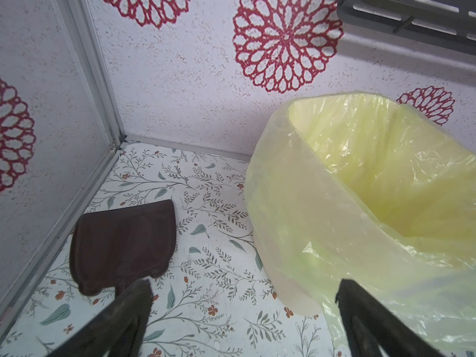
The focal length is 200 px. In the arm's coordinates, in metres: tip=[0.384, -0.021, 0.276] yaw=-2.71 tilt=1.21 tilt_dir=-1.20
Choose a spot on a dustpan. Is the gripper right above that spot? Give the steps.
Dustpan: at (123, 244)
Going straight down, the gripper lands at: (212, 347)
Error right in the picture ≈ -0.169 m
Error up in the picture ≈ 0.134 m
Picture right, in the arm's axes = (cos(yaw), sin(yaw)) = (cos(-2.71), sin(-2.71)) = (-0.908, -0.418)
Picture up, in the arm's axes = (-sin(yaw), cos(yaw)) = (0.418, -0.908)
Move = error right × picture right + error up × picture up = -0.169 × (-0.908, -0.418) + 0.134 × (0.418, -0.908) = (0.209, -0.051) m
Goal = tip + move = (0.384, -0.021) + (0.209, -0.051) = (0.593, -0.072) m
Distance to move = √(0.209² + (-0.051)²) = 0.215 m
Lined up (within 0.02 m)? 0.215 ≥ 0.02, so no
